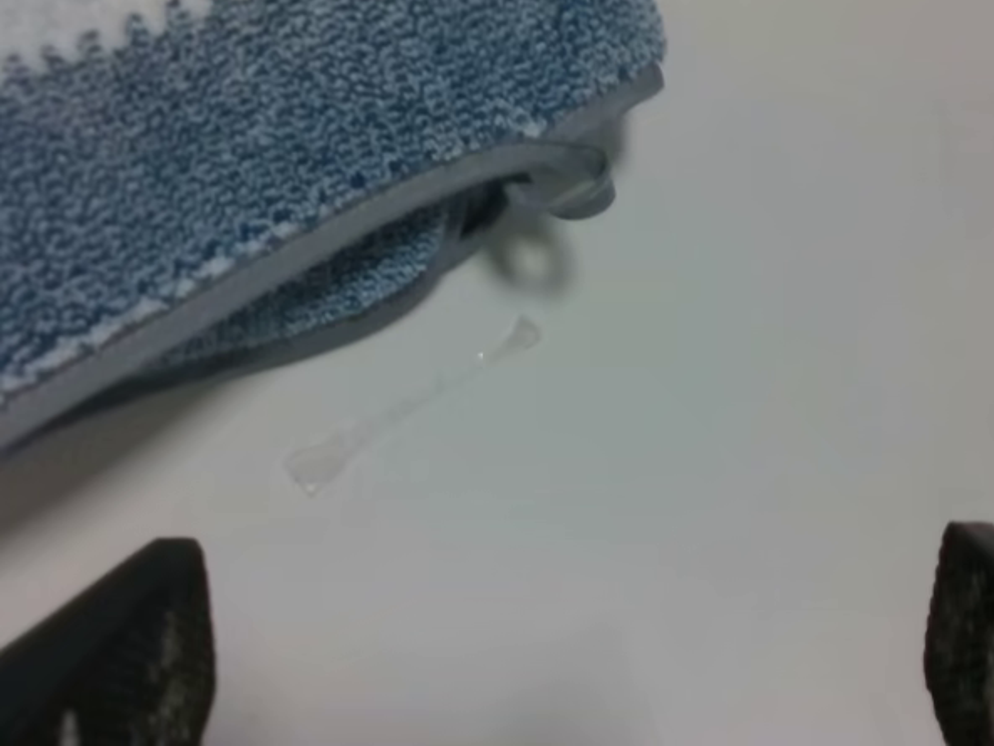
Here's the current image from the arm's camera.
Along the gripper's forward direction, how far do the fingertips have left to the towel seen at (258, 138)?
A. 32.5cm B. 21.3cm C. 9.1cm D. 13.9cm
C. 9.1cm
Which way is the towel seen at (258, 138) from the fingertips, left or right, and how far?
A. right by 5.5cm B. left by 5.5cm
B. left by 5.5cm
